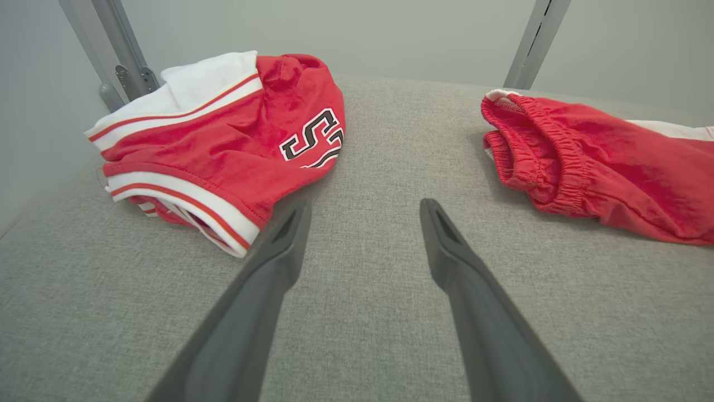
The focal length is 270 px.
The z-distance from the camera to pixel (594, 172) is 18.5 cm.
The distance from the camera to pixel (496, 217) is 20.5 cm.
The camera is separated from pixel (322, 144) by 24.0 cm.
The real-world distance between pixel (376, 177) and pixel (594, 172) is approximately 15.6 cm.
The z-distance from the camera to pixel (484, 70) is 68.9 cm.
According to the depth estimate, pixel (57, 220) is 20.2 cm from the camera.
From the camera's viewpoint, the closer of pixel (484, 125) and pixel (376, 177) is pixel (376, 177).
